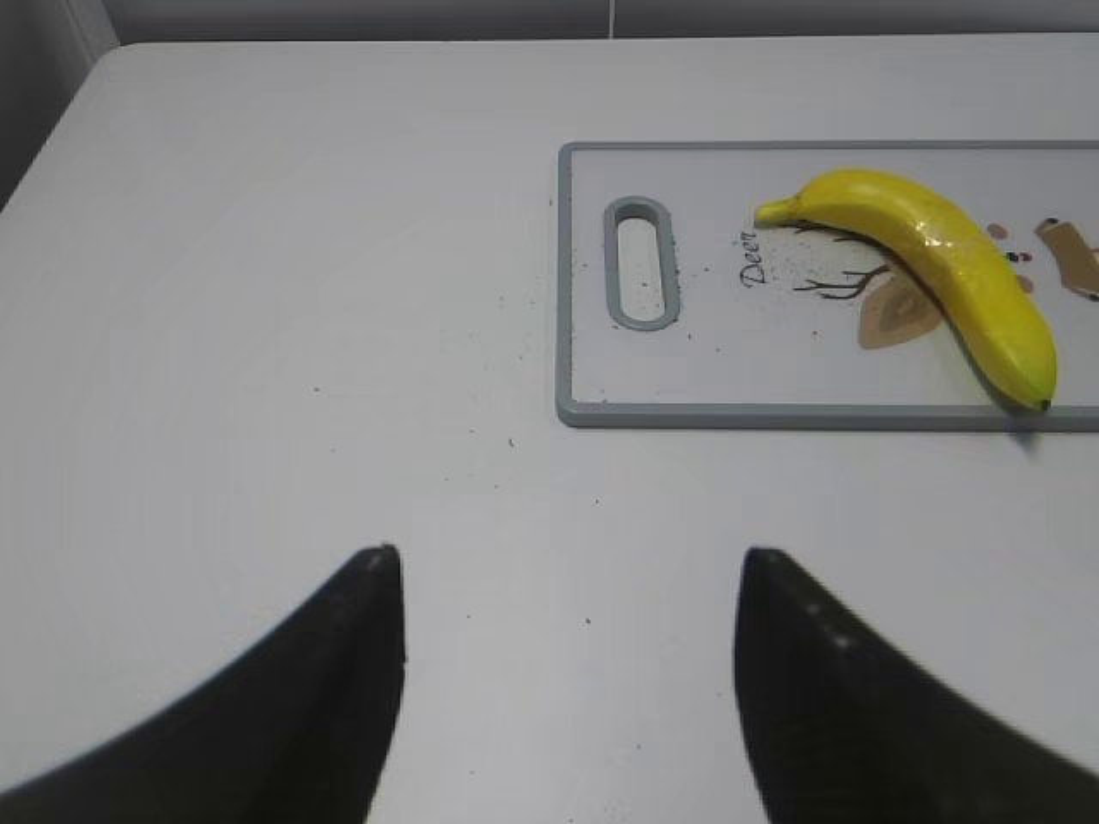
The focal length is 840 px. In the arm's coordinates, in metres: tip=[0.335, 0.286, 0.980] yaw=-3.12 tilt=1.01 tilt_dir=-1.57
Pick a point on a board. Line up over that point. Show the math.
Board: at (687, 369)
Going straight down, the gripper lands: below the picture
Offset right in the picture ~ 0.073 m
Offset up in the picture ~ 0.223 m
Picture right, in the arm's axes = (cos(yaw), sin(yaw)) = (cos(-3.12), sin(-3.12)) = (-1.000, -0.022)
Picture up, in the arm's axes = (-sin(yaw), cos(yaw)) = (0.022, -1.000)
Move = offset right * picture right + offset up * picture up = 0.073 * (-1.000, -0.022) + 0.223 * (0.022, -1.000) = (-0.068, -0.225) m
Target = tip + move = (0.335, 0.286) + (-0.068, -0.225) = (0.267, 0.061) m
Length of the move = sqrt((-0.068)**2 + (-0.225)**2) = 0.235 m
Lined up to begin with (within 0.02 m)? 0.235 >= 0.02, so no
